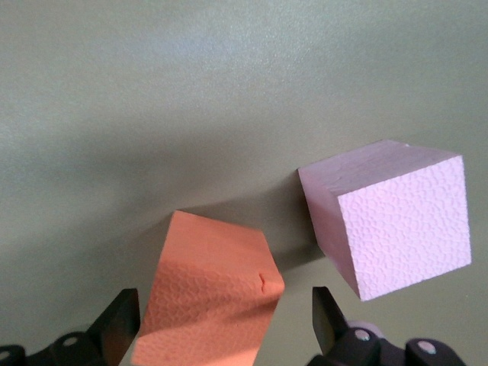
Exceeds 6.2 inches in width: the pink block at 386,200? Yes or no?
No

